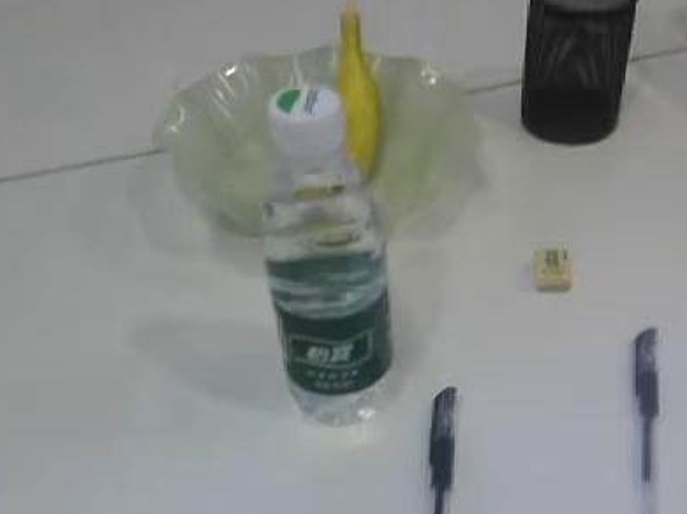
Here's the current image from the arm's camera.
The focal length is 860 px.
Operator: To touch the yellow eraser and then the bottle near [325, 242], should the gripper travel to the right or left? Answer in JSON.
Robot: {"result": "left"}
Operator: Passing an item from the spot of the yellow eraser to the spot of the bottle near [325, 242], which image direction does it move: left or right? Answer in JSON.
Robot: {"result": "left"}
